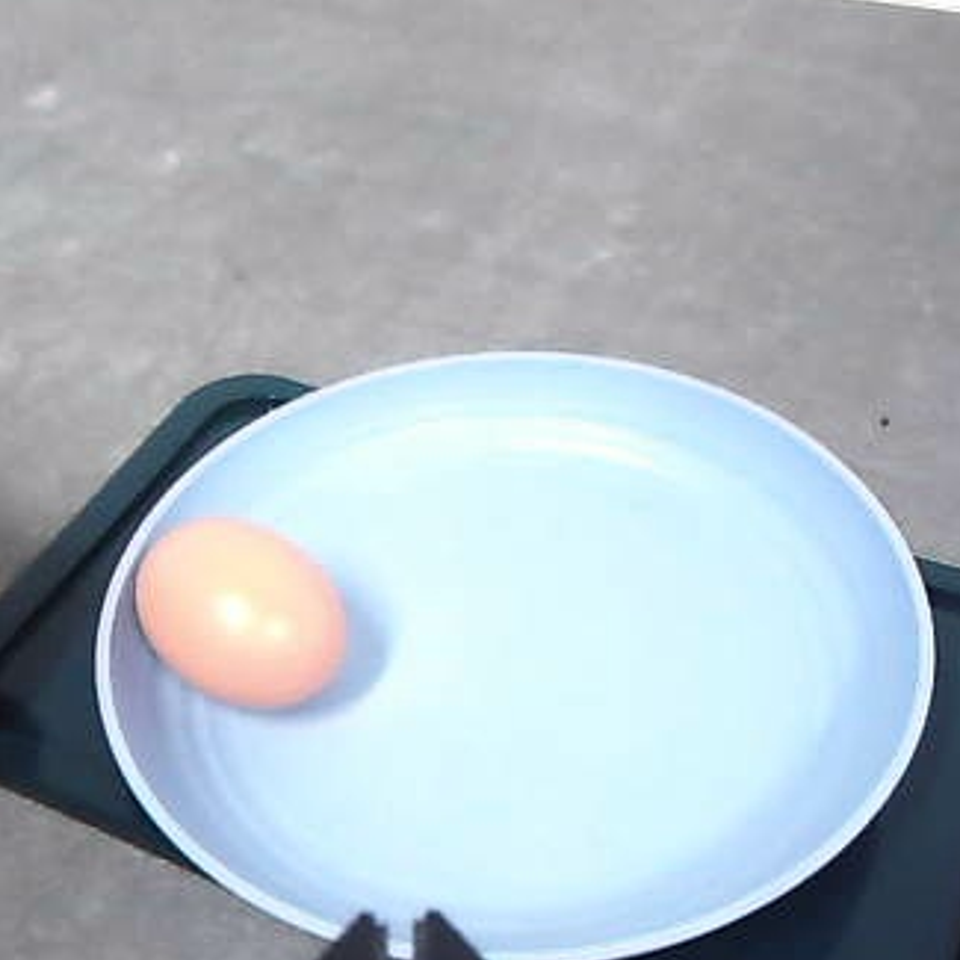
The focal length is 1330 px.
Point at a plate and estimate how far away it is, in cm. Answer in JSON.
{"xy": [636, 686], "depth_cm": 33.4}
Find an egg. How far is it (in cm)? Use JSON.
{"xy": [234, 604], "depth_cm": 31.4}
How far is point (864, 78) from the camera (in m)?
0.555
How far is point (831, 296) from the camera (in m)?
0.456
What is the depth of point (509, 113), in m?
0.547
